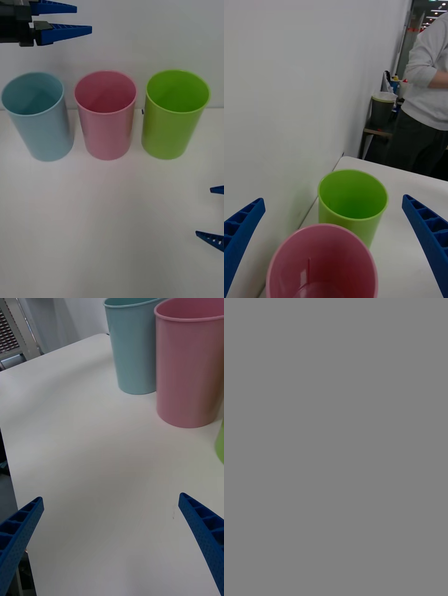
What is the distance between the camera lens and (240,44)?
226 millimetres

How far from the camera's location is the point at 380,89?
6.945 feet

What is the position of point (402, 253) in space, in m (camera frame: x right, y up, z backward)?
(0.198, -0.305, -0.538)

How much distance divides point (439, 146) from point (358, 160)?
0.628m

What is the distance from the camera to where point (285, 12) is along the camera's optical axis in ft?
0.961

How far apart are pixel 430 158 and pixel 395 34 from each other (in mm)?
1753

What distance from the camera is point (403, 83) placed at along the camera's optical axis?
2.299 metres

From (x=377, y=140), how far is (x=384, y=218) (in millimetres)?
2382

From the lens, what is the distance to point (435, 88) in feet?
3.262

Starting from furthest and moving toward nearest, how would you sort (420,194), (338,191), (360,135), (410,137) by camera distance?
(360,135) > (410,137) > (420,194) > (338,191)

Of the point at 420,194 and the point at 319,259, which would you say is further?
the point at 420,194

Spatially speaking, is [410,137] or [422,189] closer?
[422,189]

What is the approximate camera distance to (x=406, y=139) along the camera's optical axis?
1173 millimetres

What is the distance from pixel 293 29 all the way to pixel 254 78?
0.134 m

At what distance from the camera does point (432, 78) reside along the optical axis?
948mm

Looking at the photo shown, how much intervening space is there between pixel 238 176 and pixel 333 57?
17.21 inches

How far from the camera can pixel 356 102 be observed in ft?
3.310

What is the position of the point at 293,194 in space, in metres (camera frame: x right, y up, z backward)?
(-0.111, -0.118, -0.490)

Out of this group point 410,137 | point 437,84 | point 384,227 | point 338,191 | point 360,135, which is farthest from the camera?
point 360,135

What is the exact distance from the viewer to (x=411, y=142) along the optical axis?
3.825 ft

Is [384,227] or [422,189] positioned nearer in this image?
[384,227]

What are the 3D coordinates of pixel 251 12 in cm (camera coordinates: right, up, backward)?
(-10.7, 17.6, -23.3)

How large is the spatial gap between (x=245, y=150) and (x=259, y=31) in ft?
0.556
